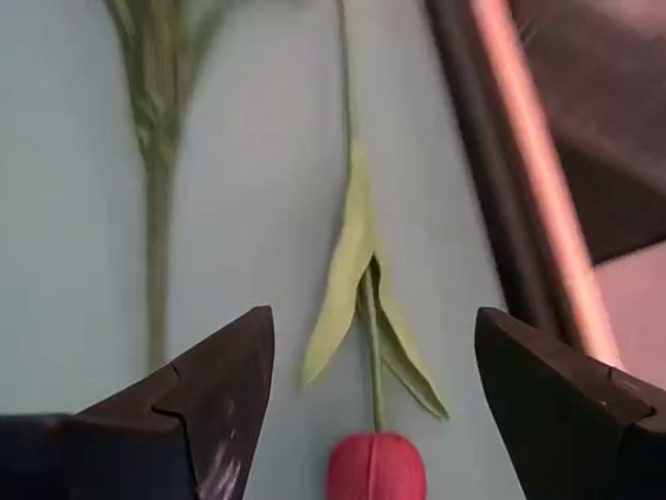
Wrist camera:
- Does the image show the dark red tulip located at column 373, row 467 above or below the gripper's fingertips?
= below
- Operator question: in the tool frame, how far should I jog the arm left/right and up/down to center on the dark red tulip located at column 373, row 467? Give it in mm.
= right 3, then down 65
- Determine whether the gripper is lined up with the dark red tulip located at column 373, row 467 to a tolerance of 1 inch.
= nope
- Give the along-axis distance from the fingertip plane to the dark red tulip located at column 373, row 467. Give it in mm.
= 20
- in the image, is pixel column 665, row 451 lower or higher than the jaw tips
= lower
